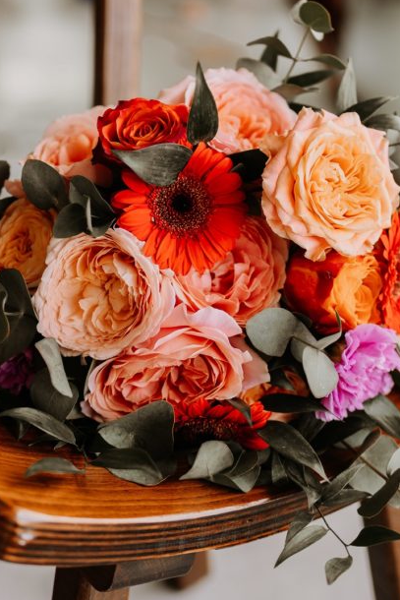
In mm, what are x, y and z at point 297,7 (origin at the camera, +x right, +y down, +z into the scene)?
(70, -212, 648)

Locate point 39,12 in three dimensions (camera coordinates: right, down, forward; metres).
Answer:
(-0.76, -1.36, 4.22)

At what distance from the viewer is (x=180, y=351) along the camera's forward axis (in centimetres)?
56

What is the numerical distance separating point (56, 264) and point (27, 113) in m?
2.52

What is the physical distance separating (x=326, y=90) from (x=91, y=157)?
2654 millimetres

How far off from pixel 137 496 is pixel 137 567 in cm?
6

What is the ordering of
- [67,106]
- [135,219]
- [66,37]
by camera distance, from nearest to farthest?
1. [135,219]
2. [67,106]
3. [66,37]

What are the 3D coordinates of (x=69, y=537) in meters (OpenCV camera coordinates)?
(-0.07, 0.13, 0.51)

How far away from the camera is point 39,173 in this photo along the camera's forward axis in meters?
0.58

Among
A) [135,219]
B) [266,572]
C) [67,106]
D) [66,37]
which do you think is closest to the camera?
[135,219]

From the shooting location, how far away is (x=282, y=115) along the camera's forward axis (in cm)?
64

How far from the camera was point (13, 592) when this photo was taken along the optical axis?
45.7 inches

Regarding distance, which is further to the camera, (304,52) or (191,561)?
(304,52)

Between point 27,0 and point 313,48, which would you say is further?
point 27,0

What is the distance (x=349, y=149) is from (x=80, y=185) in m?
0.17

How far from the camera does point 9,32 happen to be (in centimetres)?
383

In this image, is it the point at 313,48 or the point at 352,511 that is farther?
the point at 313,48

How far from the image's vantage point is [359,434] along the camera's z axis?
24.5 inches

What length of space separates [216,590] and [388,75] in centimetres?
189

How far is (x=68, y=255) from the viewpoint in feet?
1.83

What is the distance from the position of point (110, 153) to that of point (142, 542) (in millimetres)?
241

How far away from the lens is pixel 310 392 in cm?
60

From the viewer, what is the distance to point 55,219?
0.58 meters
